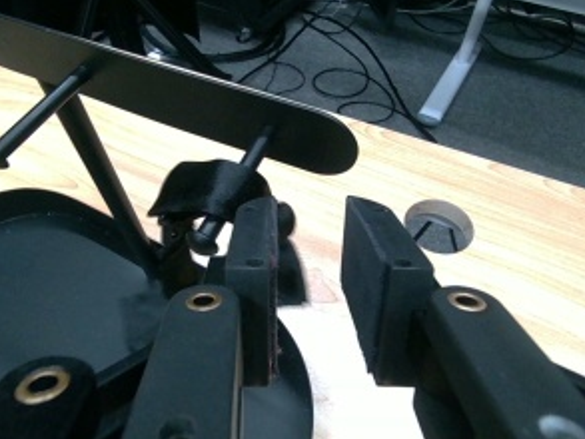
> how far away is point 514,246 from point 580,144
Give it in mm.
Approximately 1243mm
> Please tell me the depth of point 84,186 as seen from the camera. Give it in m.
Approximately 0.351m
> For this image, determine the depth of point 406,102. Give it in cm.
Approximately 141.8cm
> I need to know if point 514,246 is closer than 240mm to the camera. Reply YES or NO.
NO
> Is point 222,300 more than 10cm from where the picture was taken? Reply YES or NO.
NO
